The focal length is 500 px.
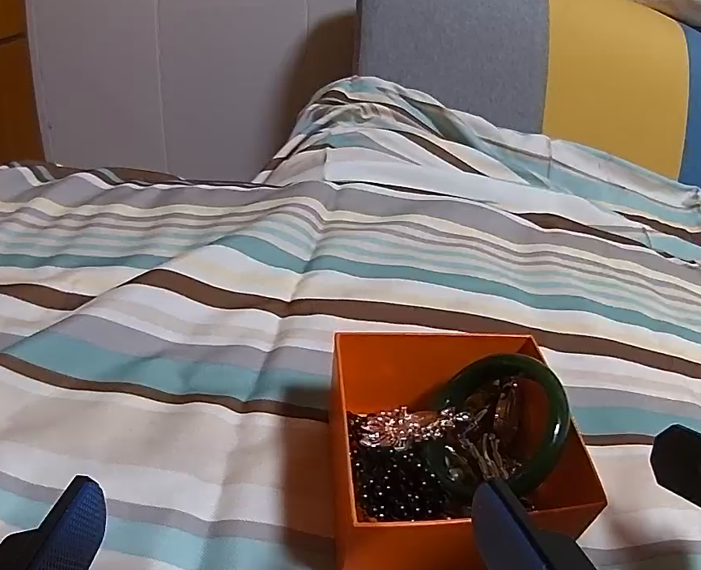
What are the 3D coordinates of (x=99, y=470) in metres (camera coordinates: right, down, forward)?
(-0.120, 0.088, 0.206)

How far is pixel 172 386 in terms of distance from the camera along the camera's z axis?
0.857 ft

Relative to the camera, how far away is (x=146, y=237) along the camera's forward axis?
38.5cm

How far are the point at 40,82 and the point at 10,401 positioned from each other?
1.392 metres

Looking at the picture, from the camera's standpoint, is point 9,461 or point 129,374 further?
point 129,374

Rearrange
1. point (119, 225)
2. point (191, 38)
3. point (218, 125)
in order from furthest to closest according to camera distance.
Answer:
point (218, 125) > point (191, 38) > point (119, 225)

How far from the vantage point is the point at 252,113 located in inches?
50.41

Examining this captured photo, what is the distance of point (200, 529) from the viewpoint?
0.618 feet

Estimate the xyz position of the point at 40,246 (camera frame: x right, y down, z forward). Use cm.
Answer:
(-26.4, -4.1, 37.1)

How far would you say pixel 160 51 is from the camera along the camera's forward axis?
46.41 inches

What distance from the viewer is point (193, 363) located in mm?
276

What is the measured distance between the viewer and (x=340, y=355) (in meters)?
0.212

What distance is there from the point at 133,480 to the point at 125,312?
0.118 meters

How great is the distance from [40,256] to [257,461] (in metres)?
0.276

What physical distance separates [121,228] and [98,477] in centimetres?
25.4

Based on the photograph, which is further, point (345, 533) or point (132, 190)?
point (132, 190)

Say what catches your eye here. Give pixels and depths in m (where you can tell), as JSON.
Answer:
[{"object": "striped bedspread", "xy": [129, 328], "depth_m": 0.283}, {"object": "orange box", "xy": [460, 542], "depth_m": 0.157}, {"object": "dark green bangle", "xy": [554, 429]}]

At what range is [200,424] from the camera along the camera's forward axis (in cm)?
23.8
